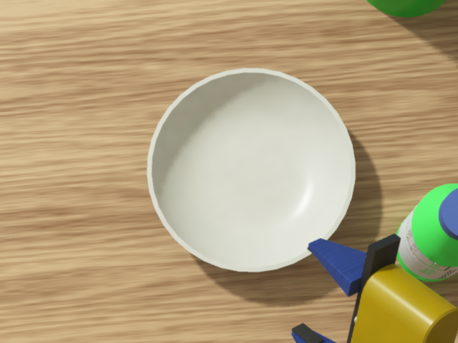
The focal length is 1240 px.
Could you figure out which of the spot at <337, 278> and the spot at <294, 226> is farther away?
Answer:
The spot at <294, 226>.
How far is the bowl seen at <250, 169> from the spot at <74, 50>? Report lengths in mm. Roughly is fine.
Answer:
150 mm.
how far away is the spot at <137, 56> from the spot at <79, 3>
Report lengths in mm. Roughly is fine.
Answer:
56 mm.
